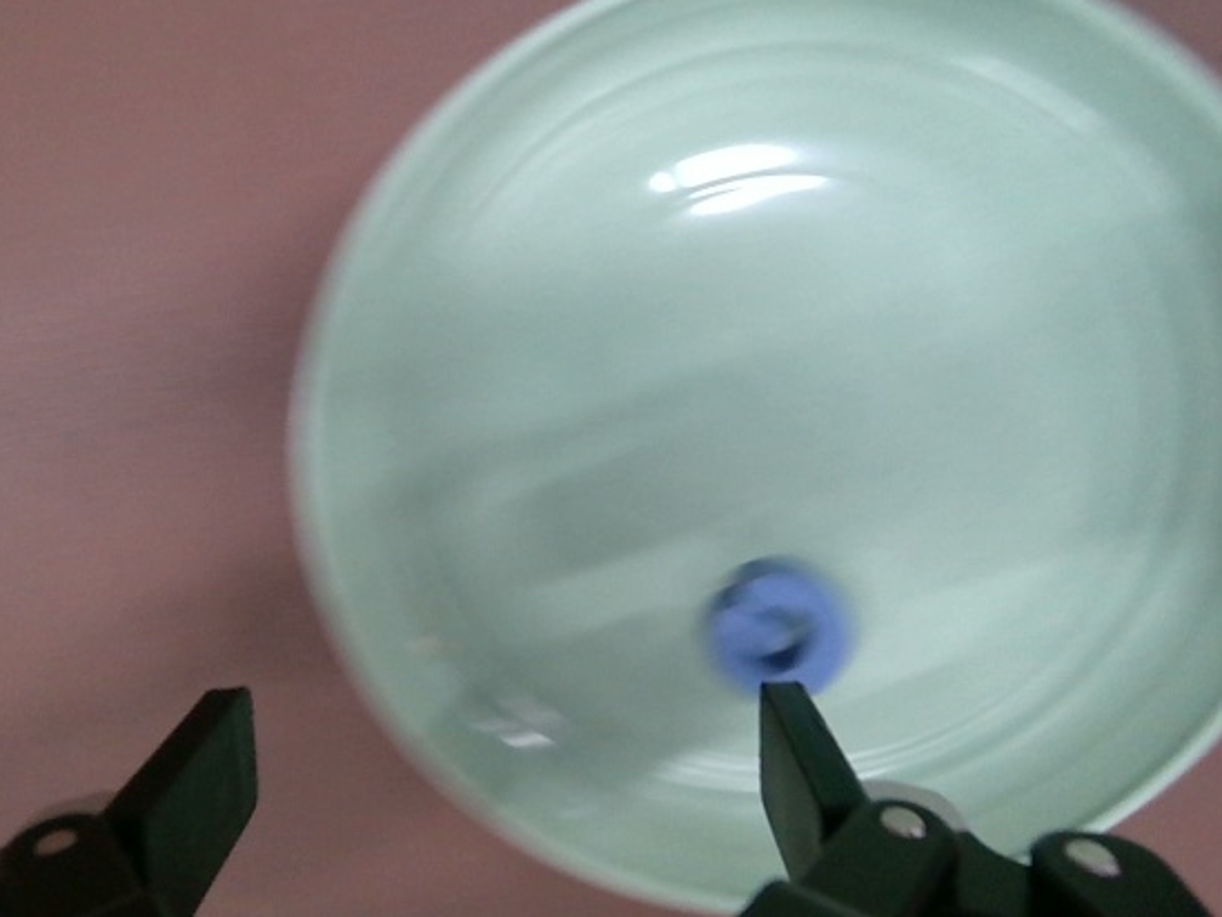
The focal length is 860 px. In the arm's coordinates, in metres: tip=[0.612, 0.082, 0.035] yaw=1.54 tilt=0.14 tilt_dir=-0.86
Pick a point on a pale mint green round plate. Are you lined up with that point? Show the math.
Pale mint green round plate: at (849, 254)
Spot straight below the gripper: (530, 614)
Offset right in the image: about 0.068 m
Offset up in the image: about 0.081 m
Image right, in the arm's axes = (cos(yaw), sin(yaw)) = (cos(1.54), sin(1.54)) = (0.031, 1.000)
Image up, in the arm's axes = (-sin(yaw), cos(yaw)) = (-1.000, 0.031)
Move = offset right * image right + offset up * image up = 0.068 * (0.031, 1.000) + 0.081 * (-1.000, 0.031) = (-0.079, 0.071) m
Target = tip + move = (0.612, 0.082) + (-0.079, 0.071) = (0.533, 0.153) m
Distance to move = sqrt((-0.079)^2 + 0.071^2) = 0.106 m
Lined up (within 0.02 m)? 0.106 >= 0.02, so no
